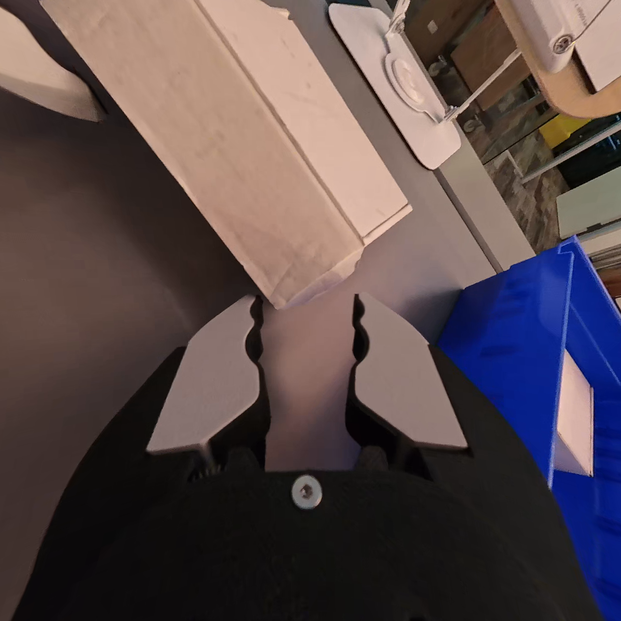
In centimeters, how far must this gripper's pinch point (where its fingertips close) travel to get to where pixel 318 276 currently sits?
3.1

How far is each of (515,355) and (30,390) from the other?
259mm

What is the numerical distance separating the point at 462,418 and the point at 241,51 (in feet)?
0.52

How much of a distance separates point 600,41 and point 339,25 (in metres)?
0.25

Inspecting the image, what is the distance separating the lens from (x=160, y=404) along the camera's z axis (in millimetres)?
72

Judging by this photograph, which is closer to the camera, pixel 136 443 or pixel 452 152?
pixel 136 443

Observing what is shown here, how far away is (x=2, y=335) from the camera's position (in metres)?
0.11

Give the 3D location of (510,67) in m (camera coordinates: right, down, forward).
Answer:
(1.548, -1.883, 2.016)

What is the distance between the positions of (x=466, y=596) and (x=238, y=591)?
34 millimetres

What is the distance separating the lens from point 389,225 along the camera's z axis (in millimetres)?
151

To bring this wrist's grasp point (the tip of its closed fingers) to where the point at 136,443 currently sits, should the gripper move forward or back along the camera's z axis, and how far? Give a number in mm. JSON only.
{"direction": "back", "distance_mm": 83}

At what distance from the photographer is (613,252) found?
331.7 cm

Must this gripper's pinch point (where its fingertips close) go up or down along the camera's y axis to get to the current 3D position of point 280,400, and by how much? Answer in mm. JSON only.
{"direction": "down", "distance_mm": 63}

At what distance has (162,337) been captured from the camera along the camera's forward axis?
5.45 inches

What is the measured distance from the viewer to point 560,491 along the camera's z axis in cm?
25.5

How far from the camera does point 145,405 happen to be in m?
0.07

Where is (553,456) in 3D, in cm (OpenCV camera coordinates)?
(10.4, 6.3, 11.2)

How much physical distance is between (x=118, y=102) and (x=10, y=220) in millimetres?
74

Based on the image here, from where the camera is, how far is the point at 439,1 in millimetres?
2130

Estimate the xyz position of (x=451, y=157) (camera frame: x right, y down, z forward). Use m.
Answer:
(0.210, -0.229, 0.389)

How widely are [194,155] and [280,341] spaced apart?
111mm

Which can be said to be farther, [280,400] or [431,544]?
[280,400]

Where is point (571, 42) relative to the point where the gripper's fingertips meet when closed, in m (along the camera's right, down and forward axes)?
(0.208, -0.206, 0.061)

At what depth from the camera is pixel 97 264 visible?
13.1 cm

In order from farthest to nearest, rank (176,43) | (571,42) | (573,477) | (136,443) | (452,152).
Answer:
(452,152) > (573,477) > (571,42) > (176,43) > (136,443)

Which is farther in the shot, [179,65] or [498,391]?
[498,391]

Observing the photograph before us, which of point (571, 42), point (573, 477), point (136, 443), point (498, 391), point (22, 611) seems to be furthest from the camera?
point (573, 477)
